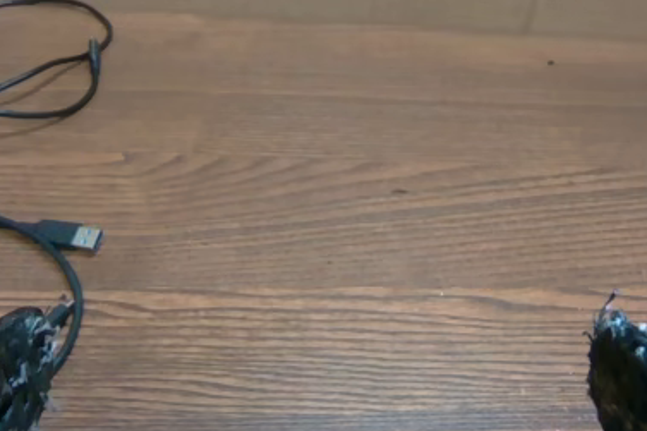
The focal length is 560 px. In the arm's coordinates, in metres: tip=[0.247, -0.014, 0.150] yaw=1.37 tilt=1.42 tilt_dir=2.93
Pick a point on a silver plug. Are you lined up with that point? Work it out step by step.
Silver plug: pixel (84, 239)
Spot straight below the gripper: below the image
Offset right in the image ≈ -0.125 m
Offset up in the image ≈ 0.172 m
Image right, in the arm's axes = (cos(yaw), sin(yaw)) = (cos(1.37), sin(1.37)) = (0.199, 0.980)
Image up, in the arm's axes = (-sin(yaw), cos(yaw)) = (-0.980, 0.199)
Move = offset right × image right + offset up × image up = -0.125 × (0.199, 0.980) + 0.172 × (-0.980, 0.199) = (-0.193, -0.088) m
Goal = tip + move = (0.247, -0.014) + (-0.193, -0.088) = (0.054, -0.102) m
Distance to move = √((-0.193)² + (-0.088)²) = 0.212 m
Lined up (within 0.02 m)? 0.212 ≥ 0.02, so no
